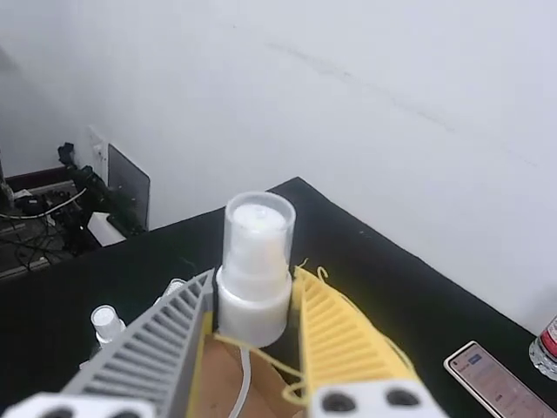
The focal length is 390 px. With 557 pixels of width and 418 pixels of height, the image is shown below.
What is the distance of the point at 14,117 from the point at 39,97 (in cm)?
11.0

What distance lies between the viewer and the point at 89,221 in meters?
1.392

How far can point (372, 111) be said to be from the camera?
631mm

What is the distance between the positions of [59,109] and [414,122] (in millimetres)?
1369

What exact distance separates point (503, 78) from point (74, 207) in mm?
1429

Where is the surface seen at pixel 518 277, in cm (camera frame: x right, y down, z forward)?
(35.5, 10.5, 56.4)

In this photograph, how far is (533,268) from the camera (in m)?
0.546

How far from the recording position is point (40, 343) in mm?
441

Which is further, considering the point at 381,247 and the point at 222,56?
the point at 222,56

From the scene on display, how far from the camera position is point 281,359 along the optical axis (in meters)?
0.476

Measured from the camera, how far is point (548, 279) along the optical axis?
0.536m

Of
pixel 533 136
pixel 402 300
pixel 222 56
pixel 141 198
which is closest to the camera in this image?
pixel 533 136

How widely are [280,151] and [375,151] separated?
216 millimetres

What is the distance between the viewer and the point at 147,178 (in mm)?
1241

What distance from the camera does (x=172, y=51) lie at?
3.053 feet

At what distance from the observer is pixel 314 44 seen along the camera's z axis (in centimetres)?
66.1

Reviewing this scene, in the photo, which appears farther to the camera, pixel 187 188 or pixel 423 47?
pixel 187 188

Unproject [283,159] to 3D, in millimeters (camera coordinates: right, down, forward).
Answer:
(31, -89, 809)

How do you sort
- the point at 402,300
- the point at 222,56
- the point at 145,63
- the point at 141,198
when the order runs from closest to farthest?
1. the point at 402,300
2. the point at 222,56
3. the point at 145,63
4. the point at 141,198

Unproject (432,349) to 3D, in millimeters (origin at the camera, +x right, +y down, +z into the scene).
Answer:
(218, 194, 526)

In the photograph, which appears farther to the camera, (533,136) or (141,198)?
(141,198)

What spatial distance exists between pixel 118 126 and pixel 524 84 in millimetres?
1110

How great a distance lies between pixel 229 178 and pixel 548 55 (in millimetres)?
662
